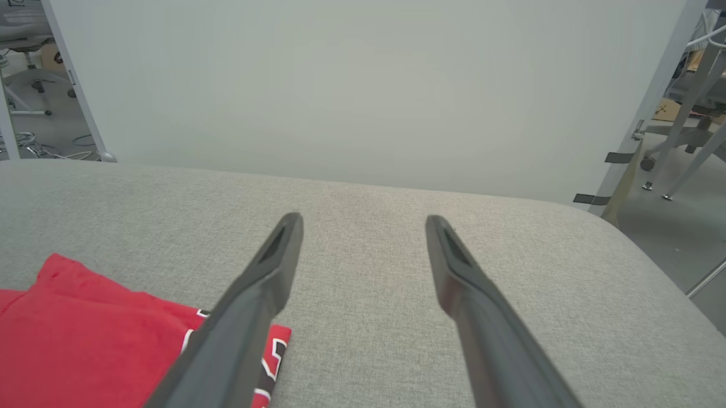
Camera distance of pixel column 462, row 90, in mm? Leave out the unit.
557
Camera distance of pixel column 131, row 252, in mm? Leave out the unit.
303
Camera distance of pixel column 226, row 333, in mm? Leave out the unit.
66
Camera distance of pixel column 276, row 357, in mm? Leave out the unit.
217
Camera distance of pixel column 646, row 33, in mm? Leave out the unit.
465
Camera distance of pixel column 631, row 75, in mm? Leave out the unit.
501
